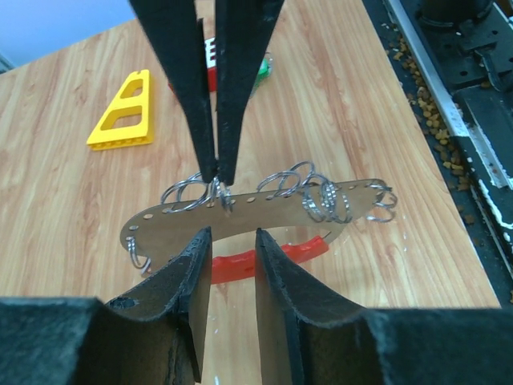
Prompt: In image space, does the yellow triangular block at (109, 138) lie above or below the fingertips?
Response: above

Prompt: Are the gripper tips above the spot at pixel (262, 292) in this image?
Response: yes

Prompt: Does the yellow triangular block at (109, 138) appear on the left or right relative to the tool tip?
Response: left

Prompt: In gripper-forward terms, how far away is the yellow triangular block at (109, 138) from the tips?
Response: approximately 25.7 cm

